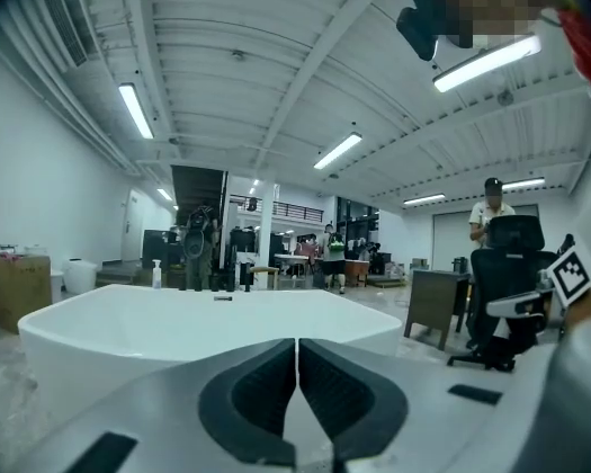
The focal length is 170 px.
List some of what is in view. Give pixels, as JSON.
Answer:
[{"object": "white bathtub", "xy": [191, 318]}]

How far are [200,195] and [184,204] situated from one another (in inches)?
20.72

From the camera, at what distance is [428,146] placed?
2.457 meters

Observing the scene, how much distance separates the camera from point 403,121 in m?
2.070

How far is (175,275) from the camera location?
277.6 centimetres

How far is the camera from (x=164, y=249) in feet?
9.818

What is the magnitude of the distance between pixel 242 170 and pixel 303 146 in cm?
152.2

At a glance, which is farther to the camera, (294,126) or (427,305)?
(294,126)

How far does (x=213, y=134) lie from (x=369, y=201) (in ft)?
14.743

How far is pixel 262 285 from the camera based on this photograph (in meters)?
3.593

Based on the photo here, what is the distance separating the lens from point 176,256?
305.0 centimetres

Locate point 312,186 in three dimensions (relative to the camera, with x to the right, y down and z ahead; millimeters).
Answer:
(445, -1334, 4444)

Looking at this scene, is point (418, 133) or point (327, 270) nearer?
point (418, 133)

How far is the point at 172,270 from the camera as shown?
112.12 inches

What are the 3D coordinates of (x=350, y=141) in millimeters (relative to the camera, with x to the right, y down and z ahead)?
(826, -1452, 2367)

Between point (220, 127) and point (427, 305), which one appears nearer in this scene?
point (427, 305)

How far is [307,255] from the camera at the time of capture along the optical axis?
4328 millimetres

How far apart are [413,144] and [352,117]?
1062 mm
